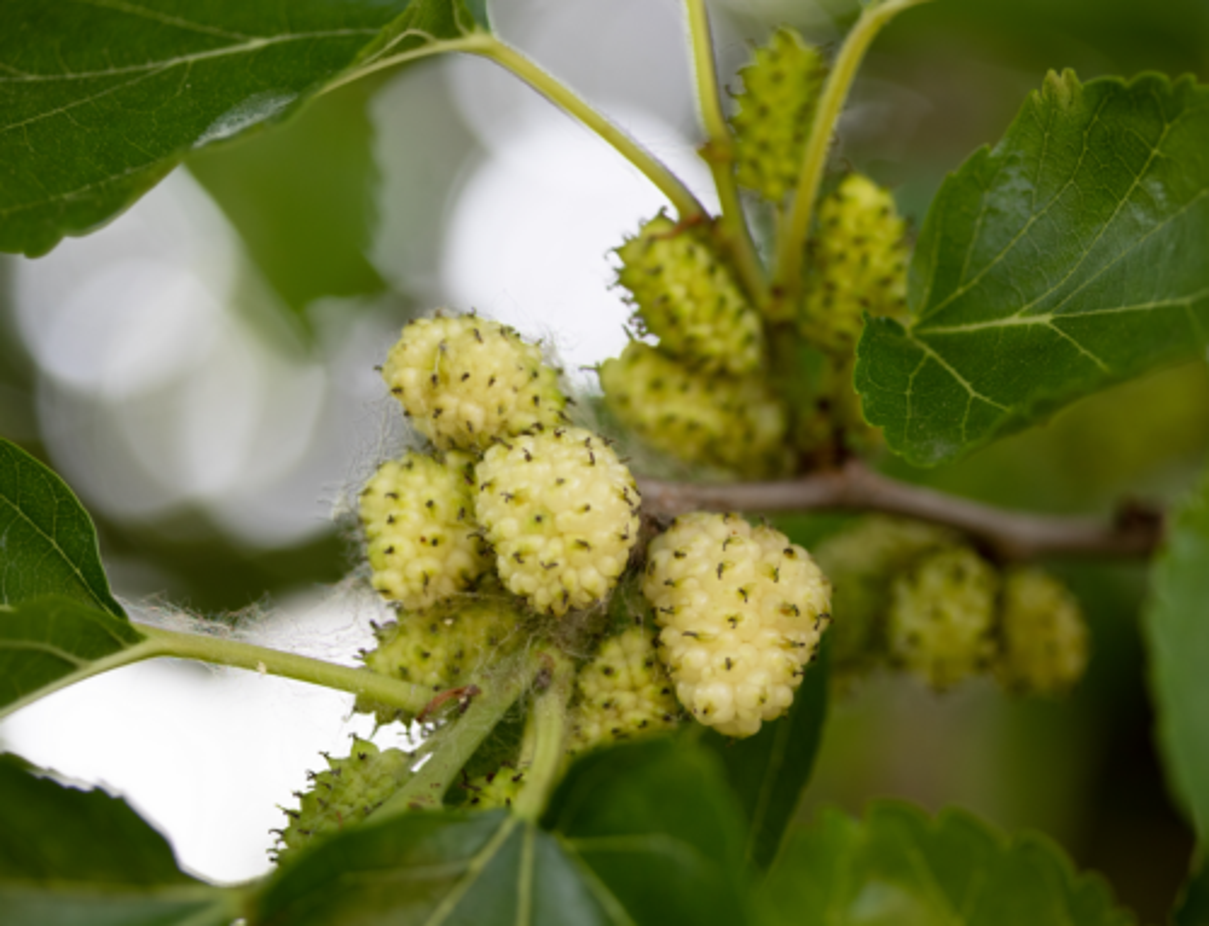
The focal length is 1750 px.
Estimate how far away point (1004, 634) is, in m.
0.175
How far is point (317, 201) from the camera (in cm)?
23.1
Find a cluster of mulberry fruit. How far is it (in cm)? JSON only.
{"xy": [700, 581], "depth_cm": 13.2}
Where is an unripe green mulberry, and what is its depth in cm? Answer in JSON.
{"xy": [733, 617], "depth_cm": 13.0}
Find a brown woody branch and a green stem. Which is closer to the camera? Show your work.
Brown woody branch: at (924, 506), depth ≈ 17.0 cm
Green stem: at (554, 95), depth ≈ 14.4 cm
Depths: 14.4 < 17.0
Closer to the camera: green stem
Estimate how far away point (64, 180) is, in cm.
13.2
